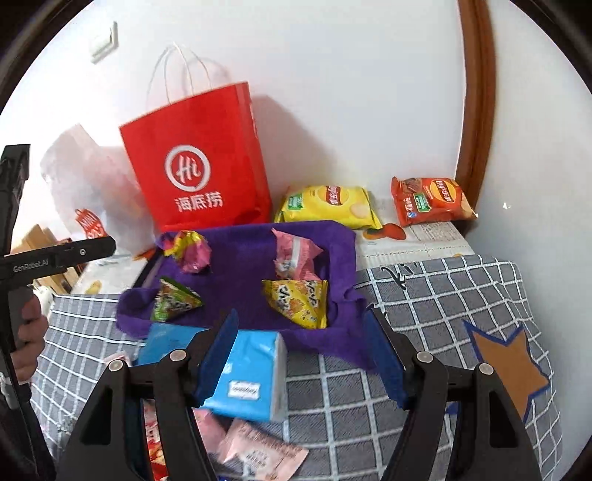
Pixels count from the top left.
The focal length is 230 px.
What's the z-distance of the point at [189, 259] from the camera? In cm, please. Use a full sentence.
The distance from the camera to the point at [189, 259] is 31.7 cm.
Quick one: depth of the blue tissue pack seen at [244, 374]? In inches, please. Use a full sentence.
The blue tissue pack seen at [244, 374] is at a depth of 6.7 in.
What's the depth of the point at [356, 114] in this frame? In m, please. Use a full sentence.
Measured from the camera, the point at [356, 114] is 0.373 m away.
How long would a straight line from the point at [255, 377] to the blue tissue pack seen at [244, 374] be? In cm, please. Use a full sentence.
The actual distance between the point at [255, 377] and the blue tissue pack seen at [244, 374] is close to 1.0 cm.
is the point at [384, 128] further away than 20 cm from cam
Yes.
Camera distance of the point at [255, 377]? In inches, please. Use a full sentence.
The range from the camera to the point at [255, 377] is 6.7 in.
